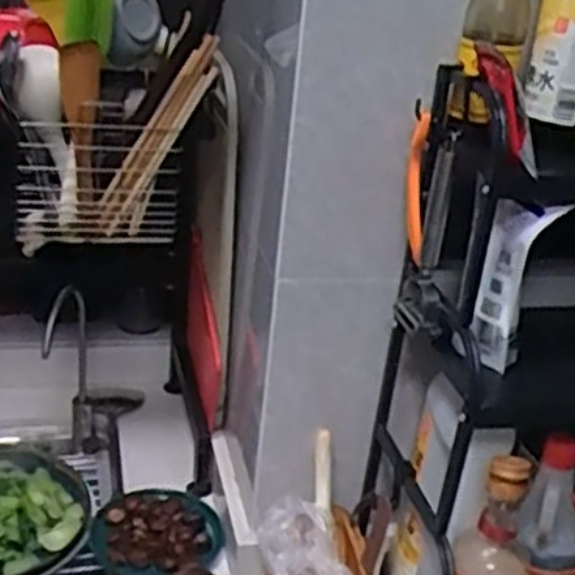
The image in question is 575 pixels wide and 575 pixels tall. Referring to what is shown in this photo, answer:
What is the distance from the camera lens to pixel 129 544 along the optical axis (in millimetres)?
1014

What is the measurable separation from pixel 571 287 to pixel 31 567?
63.6 centimetres

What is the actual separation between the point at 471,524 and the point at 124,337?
69.7cm

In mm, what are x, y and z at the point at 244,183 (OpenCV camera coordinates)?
(-51, -123, 1064)

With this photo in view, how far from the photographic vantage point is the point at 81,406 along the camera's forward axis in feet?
4.073

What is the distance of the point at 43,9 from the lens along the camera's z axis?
0.979 meters

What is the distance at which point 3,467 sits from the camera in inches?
43.98

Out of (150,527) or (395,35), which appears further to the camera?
(150,527)

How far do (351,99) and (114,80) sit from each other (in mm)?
269

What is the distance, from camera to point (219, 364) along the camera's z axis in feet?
3.632

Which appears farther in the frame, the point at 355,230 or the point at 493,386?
the point at 355,230

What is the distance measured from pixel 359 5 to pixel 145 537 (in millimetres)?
621

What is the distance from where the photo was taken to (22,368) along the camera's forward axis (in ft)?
4.306

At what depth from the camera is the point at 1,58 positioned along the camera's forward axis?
0.870 m

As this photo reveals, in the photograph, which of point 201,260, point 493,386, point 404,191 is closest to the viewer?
point 493,386

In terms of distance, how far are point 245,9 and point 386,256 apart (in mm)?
319

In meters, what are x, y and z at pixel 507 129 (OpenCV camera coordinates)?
(0.166, -0.119, 0.691)

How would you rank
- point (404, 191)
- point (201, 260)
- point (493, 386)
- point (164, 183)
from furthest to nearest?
point (201, 260)
point (164, 183)
point (404, 191)
point (493, 386)

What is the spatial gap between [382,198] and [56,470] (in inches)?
22.62

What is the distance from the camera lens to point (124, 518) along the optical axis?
3.455 feet

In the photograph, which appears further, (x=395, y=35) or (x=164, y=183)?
(x=164, y=183)

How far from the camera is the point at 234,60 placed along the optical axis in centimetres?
107.2

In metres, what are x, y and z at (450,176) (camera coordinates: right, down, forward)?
(0.137, -0.093, 0.767)
